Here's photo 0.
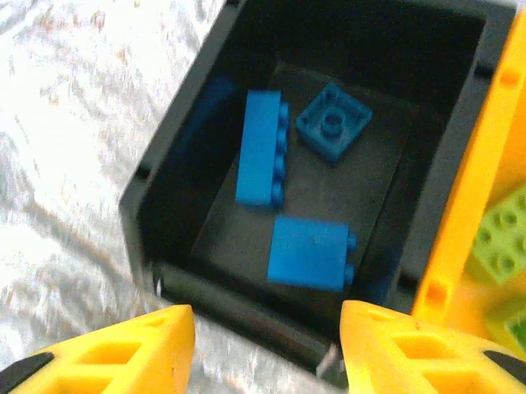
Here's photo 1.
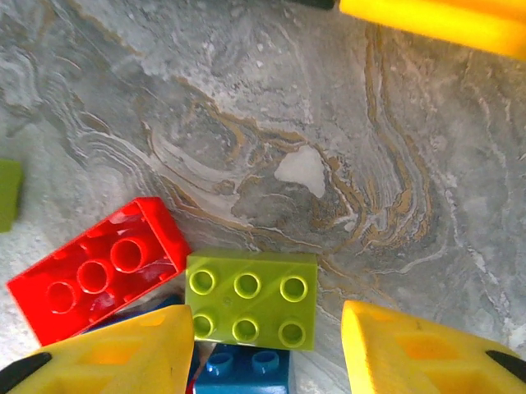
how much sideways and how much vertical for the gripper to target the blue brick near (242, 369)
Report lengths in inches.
left by 0.3 and down by 1.1

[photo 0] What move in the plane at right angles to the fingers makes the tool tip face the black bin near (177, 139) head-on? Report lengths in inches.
left by 1.5 and up by 1.4

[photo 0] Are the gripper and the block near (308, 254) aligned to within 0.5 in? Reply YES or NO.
NO

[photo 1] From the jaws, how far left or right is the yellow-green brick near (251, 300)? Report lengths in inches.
left by 0.2

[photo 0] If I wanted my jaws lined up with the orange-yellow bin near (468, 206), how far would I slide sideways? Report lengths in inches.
right by 2.9

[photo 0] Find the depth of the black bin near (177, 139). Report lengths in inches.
5.5

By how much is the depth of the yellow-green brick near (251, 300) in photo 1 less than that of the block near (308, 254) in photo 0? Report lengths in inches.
1.9

